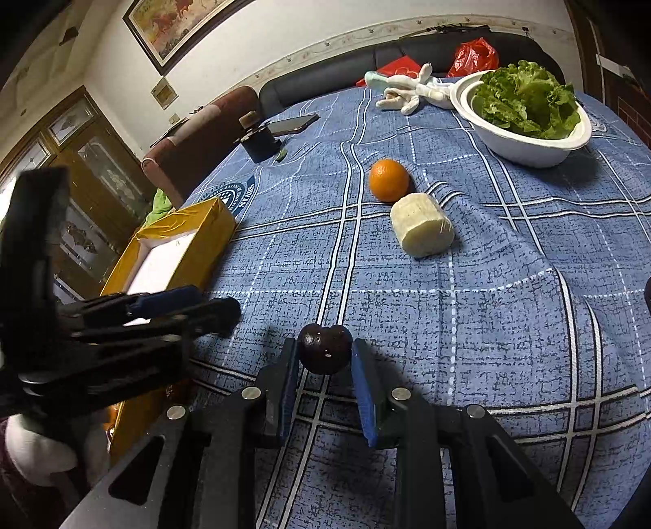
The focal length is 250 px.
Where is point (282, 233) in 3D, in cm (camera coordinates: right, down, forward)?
(-3.8, -4.5, 23.5)

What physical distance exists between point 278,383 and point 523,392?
0.115 m

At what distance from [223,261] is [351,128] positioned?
0.891 feet

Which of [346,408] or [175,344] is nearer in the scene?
[175,344]

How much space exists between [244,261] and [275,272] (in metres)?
0.046

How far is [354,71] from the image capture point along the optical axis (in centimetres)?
96.3

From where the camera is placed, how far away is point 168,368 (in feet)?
0.284

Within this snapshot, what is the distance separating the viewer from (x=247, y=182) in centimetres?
35.3

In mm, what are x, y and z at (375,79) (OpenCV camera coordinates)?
(92, -344, 317)

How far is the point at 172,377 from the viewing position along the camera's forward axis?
8.8cm

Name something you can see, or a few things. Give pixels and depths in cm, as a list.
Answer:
- pale cut vegetable chunk (423, 230): 13.6 cm
- phone (293, 123): 45.3 cm
- plush toy (411, 89): 29.1 cm
- dark stand (260, 145): 38.2 cm

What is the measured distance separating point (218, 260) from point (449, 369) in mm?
237

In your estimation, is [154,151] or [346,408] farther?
[154,151]

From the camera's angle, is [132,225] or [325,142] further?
[132,225]

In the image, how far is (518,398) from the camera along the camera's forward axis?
0.083 meters

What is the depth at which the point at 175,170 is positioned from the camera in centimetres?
108.2

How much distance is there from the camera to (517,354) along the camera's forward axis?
95mm

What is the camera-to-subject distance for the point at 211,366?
0.568ft
